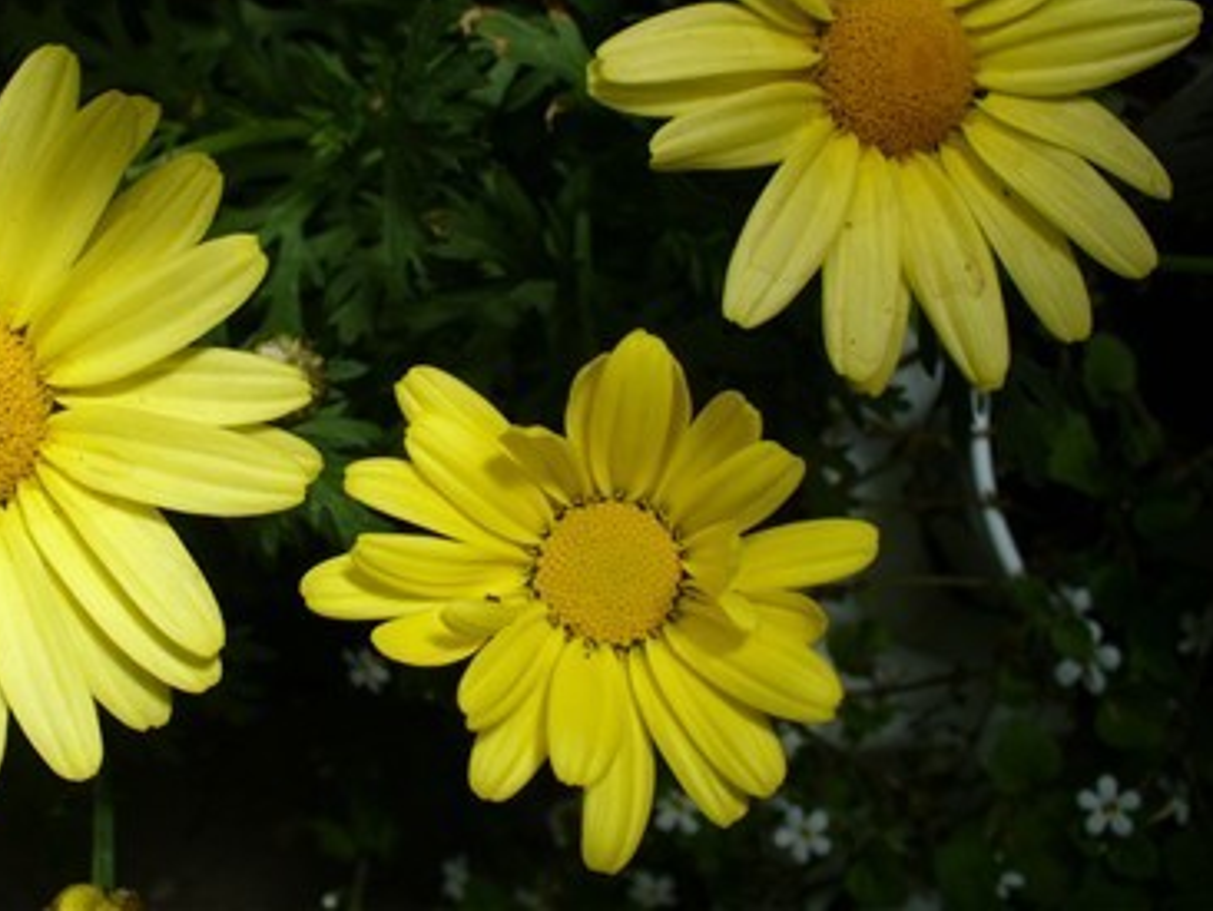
**How far back from the lens is the yellow daisy flower at <601, 591>? Tell me briefly.**
I'd say 242 millimeters.

**Quick one: depth of pixel <647, 482>? Tell me briefly.**
242 millimeters from the camera.

**From this vantage point, how far off is pixel <913, 97>? Tell me briefly.**
The camera is 237 millimeters from pixel <913, 97>.

**How far off is pixel <966, 11> from whoever took this picture? Tell me briefly.**
Pixel <966, 11> sits about 240 millimeters away.

**Straight-line distance, the yellow daisy flower at <601, 591> to pixel <647, 482>? Tell me briefly.**
Estimated: 10 millimeters.

**Estimate the camera's range to pixel <604, 475>. Tell me briefly.**
Estimated at 243 millimeters.

